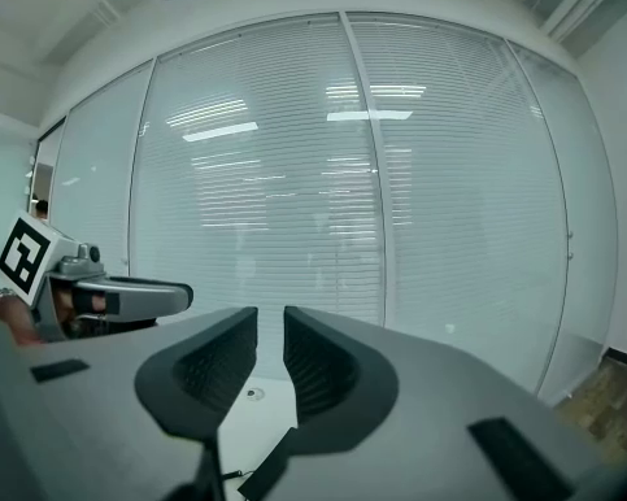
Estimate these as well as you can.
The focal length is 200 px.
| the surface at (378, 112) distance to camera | 63.4 centimeters |
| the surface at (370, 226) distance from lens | 68.3 centimeters |
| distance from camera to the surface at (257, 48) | 61.3 centimeters |
